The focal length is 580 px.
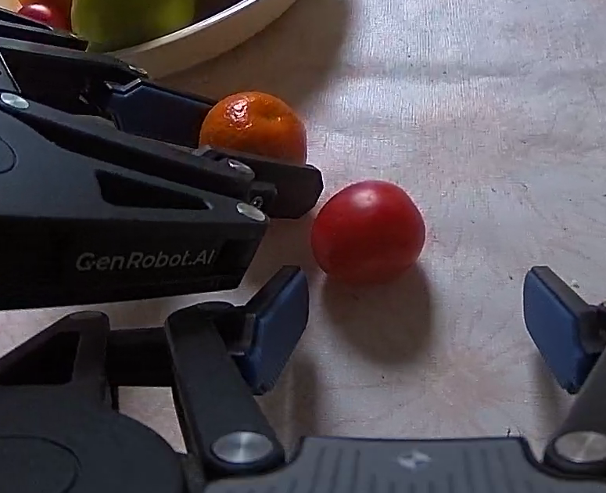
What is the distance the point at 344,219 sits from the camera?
6.61 inches

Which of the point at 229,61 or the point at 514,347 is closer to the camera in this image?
the point at 514,347

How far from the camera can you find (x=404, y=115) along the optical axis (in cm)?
21.5

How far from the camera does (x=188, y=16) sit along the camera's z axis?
0.227 m

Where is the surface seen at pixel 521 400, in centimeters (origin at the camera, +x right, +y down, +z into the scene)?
(6.0, 4.6, 15.4)

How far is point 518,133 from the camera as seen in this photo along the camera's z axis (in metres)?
0.202

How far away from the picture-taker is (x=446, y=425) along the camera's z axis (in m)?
0.155

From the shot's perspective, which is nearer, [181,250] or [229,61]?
[181,250]

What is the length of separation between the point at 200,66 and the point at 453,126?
0.116m

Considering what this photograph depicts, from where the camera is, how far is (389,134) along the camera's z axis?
212 millimetres

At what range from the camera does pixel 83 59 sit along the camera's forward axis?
0.549ft

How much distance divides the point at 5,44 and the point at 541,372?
177 millimetres

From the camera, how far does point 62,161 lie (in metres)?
0.102

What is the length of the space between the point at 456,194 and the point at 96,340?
13.8 centimetres

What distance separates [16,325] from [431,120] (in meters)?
0.175

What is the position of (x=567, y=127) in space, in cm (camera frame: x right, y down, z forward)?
(9.8, -4.3, 19.9)

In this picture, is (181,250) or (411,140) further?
(411,140)
